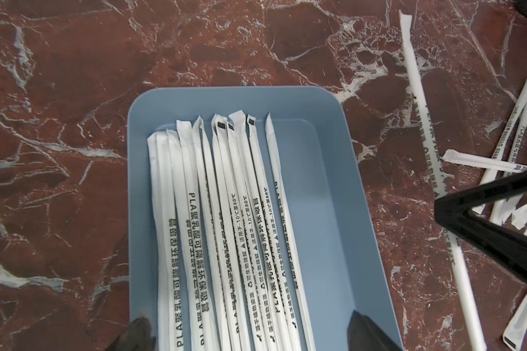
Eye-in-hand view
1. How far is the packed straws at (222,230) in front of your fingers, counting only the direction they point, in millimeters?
114
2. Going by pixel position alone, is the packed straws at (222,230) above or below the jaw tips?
above
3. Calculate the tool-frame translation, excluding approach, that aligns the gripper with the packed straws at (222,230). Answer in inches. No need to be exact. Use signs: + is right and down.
[-1, 2]
